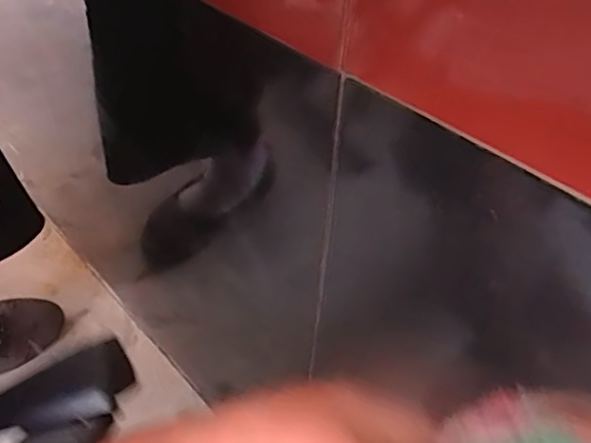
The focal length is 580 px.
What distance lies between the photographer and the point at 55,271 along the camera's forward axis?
729 millimetres

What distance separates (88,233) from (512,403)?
0.68 meters

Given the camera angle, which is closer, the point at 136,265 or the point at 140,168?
the point at 140,168

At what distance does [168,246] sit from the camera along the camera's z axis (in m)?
0.78

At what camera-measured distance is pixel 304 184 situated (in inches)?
27.42

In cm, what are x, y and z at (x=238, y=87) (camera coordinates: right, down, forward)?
(-5.2, -12.1, 51.0)

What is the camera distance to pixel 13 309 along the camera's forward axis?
2.131 ft

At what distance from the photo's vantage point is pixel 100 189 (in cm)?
82.1

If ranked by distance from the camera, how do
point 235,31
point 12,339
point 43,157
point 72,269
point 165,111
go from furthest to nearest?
point 43,157, point 72,269, point 12,339, point 165,111, point 235,31

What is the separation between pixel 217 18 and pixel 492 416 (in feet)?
1.16

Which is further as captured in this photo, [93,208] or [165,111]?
[93,208]

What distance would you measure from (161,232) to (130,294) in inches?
3.62

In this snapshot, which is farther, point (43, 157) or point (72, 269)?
point (43, 157)

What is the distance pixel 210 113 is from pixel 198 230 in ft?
0.87

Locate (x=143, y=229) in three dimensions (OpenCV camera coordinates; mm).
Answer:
(-212, 10, 782)

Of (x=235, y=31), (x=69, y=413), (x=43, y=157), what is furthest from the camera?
(x=43, y=157)

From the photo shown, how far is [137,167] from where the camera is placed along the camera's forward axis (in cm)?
60.0

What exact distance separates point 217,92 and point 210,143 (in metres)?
0.07

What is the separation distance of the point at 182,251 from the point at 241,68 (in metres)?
0.35

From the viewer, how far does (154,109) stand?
54.8cm

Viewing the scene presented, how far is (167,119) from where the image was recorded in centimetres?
55.3

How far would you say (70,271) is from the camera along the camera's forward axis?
2.391 feet

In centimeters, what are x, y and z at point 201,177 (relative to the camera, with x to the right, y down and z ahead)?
(-12.8, -6.1, 77.1)
